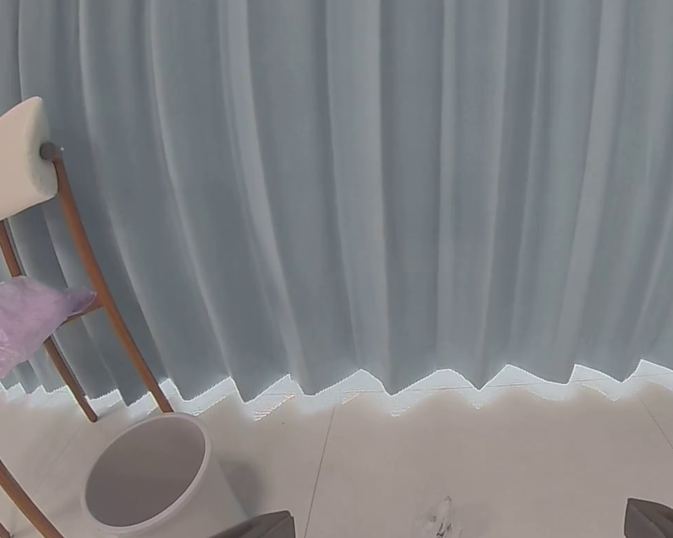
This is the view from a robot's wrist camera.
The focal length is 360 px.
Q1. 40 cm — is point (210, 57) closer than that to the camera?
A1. no

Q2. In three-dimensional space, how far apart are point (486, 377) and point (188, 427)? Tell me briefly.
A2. Just about 64.4 cm.

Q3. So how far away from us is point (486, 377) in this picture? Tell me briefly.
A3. The depth is 77.9 cm.

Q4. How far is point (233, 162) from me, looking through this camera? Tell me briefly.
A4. 79.4 cm or so.

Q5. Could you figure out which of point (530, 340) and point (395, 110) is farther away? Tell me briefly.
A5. Point (530, 340) is deeper.

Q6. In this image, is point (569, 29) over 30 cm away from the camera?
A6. yes

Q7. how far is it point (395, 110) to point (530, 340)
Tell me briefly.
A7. Straight line: 58.8 cm.

